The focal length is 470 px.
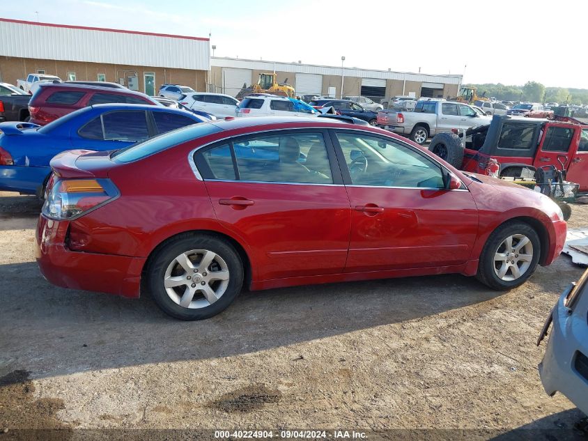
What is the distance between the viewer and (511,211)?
14.7 ft

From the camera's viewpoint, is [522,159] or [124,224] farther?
[522,159]

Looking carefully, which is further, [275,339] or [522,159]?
[522,159]

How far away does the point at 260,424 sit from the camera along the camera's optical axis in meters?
2.70

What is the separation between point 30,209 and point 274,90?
104 ft

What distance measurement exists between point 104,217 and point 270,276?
1397 mm

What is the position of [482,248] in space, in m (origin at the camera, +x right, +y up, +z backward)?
(1.83, -0.27, -4.52)

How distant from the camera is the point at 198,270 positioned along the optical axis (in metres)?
3.71

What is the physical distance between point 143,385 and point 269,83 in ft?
131

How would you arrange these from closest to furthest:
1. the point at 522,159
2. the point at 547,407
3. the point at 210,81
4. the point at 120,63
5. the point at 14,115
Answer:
the point at 547,407 < the point at 522,159 < the point at 14,115 < the point at 120,63 < the point at 210,81

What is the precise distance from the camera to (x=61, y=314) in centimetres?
388

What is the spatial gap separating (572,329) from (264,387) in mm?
1826

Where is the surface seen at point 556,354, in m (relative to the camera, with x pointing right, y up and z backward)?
(1.37, -0.70, -2.43)

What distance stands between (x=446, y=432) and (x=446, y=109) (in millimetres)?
18234

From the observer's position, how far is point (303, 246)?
3.93 m

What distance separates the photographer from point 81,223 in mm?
3450

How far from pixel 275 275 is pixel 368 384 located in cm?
125

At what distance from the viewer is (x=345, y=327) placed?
3.85 meters

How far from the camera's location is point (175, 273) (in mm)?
3710

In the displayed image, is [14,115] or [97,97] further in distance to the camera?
[14,115]

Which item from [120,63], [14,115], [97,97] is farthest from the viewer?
[120,63]

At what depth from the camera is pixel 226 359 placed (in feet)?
10.9

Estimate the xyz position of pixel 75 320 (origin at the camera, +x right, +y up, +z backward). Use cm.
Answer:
(-177, -81, -379)
